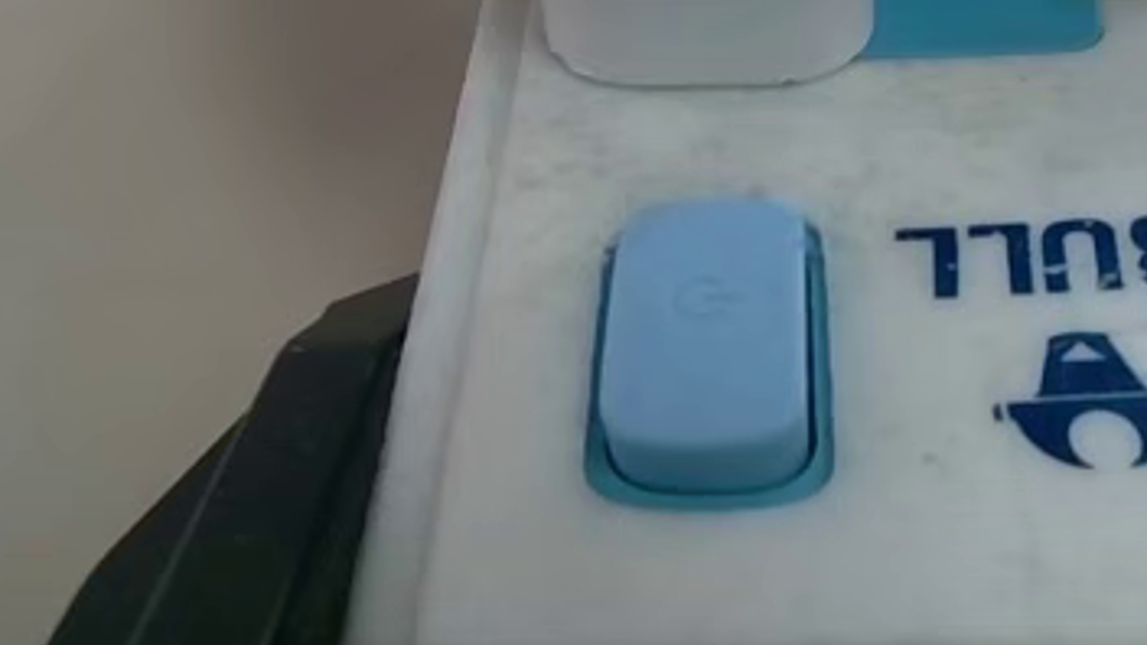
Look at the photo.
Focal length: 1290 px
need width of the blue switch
roughly 13 millimetres

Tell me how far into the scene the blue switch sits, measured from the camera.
Its depth is about 69 millimetres.

